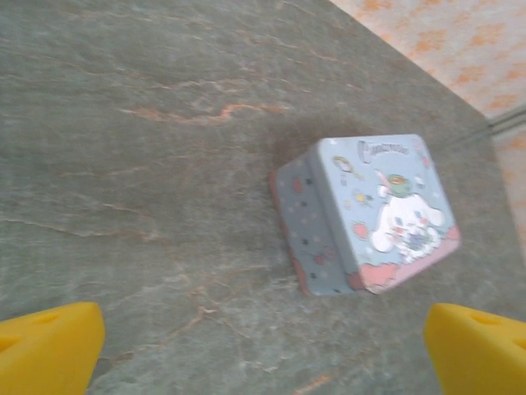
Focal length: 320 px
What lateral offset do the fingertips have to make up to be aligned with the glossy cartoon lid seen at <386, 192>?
Right 110 mm
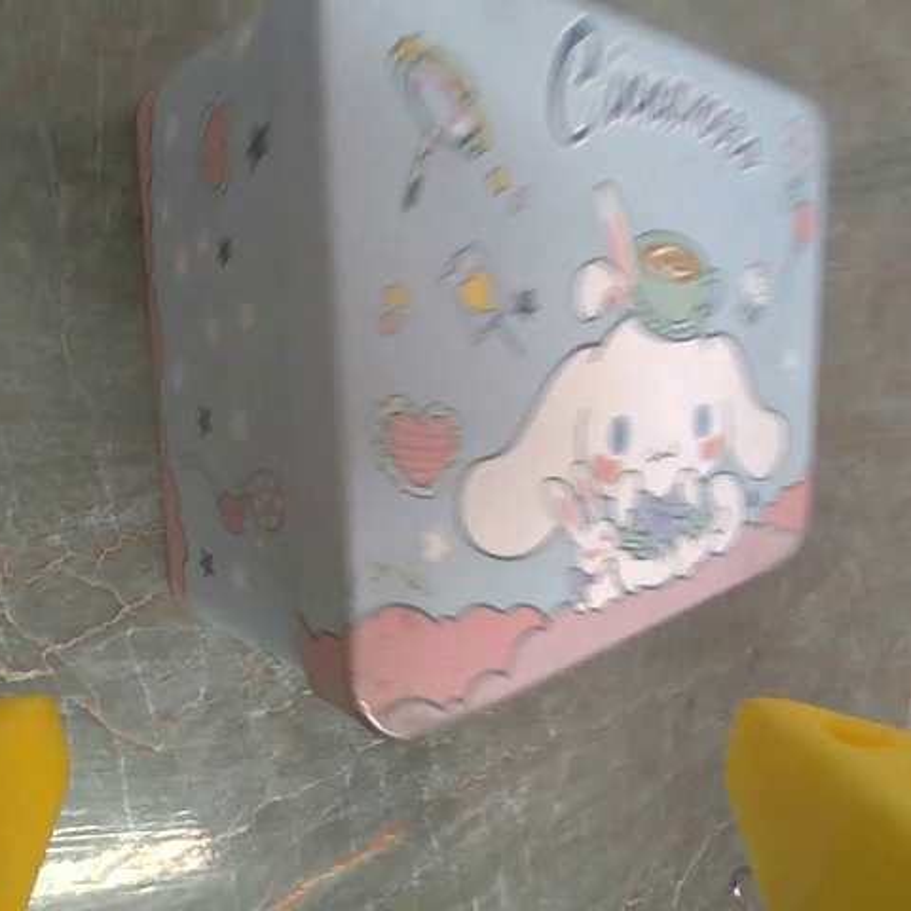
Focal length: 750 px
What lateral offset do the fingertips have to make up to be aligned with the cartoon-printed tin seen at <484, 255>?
Right 15 mm
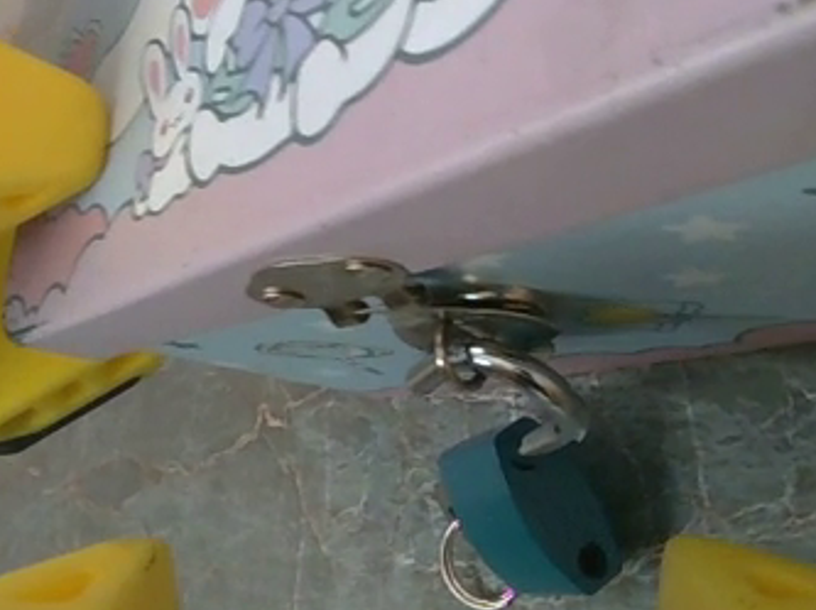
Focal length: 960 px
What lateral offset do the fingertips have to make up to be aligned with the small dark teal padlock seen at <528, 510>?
Right 15 mm
